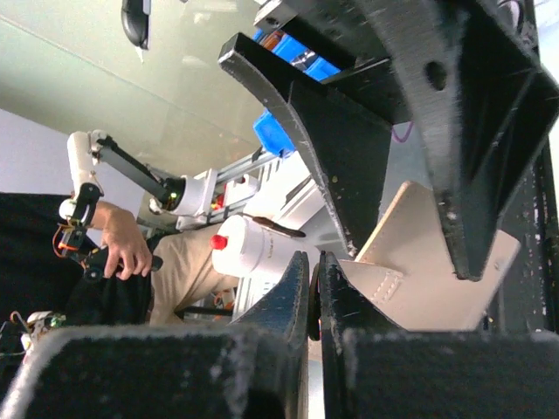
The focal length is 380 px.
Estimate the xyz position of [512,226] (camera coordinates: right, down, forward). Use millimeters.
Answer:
(260, 19, 393)

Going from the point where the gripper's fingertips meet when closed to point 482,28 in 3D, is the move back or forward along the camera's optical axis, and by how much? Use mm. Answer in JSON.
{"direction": "back", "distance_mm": 37}

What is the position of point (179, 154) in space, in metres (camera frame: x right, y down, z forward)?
(-0.509, -0.286, 2.000)

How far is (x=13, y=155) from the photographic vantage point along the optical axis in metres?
1.860

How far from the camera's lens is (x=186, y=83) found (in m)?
1.518

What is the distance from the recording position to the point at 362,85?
0.177 metres

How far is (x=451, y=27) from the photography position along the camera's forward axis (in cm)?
10.2

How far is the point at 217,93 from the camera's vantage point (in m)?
1.555

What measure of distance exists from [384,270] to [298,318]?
0.102 m

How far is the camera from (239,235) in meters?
0.547

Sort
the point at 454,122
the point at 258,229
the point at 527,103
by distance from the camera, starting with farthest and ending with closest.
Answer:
1. the point at 258,229
2. the point at 527,103
3. the point at 454,122

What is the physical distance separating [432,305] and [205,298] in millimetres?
930

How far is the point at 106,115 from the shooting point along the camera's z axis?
69.60 inches

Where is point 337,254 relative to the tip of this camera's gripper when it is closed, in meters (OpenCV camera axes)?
(0.080, 0.055, 0.451)

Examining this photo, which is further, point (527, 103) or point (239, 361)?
point (527, 103)

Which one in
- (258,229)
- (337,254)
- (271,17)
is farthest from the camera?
(337,254)

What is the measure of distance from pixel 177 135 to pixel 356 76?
1775 mm

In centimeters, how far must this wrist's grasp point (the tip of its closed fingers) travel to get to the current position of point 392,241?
4.5

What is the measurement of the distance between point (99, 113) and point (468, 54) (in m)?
1.885

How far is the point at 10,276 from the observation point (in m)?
0.955

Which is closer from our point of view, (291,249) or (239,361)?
(239,361)

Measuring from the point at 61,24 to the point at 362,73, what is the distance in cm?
147.6

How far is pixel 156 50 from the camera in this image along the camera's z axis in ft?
4.519

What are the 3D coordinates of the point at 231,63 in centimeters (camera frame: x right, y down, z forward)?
(-2.0, -6.4, 16.6)

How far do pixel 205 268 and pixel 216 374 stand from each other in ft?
3.224

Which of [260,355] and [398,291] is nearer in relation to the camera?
[260,355]

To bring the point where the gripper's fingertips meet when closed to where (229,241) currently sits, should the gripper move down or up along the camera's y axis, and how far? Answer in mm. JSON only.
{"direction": "down", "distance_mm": 29}
